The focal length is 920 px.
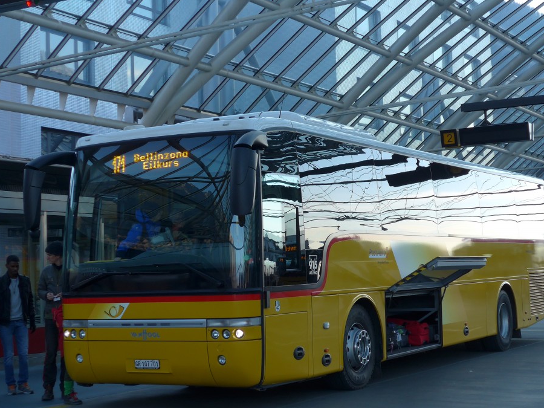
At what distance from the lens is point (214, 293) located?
9114mm

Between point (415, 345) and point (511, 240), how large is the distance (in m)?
4.61

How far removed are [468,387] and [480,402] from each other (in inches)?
52.0

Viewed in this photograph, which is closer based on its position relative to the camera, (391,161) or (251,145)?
(251,145)

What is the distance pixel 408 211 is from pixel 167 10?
453 inches

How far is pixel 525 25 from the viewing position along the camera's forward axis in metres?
32.0

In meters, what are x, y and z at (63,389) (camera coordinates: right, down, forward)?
(-2.38, 2.12, 10.54)

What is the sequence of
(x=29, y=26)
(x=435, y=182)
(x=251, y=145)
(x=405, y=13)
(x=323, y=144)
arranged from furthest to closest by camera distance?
(x=405, y=13) → (x=29, y=26) → (x=435, y=182) → (x=323, y=144) → (x=251, y=145)

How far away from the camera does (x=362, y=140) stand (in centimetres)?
1187

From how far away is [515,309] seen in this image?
16735mm

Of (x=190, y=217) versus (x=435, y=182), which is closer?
(x=190, y=217)

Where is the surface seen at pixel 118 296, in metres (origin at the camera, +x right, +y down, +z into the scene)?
(-1.60, 0.97, 9.59)

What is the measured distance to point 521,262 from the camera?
56.3 ft

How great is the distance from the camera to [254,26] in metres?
23.2

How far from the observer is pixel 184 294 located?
30.3ft

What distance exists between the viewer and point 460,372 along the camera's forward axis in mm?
12834

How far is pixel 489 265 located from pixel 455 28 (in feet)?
48.7

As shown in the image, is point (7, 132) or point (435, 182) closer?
point (435, 182)

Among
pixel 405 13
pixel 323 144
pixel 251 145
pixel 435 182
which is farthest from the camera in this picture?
pixel 405 13

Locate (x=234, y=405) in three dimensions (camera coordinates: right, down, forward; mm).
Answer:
(-419, 2234, 10165)

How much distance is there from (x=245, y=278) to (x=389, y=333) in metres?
3.73

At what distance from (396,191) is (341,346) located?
8.90 ft

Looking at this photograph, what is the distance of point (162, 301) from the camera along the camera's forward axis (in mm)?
9331
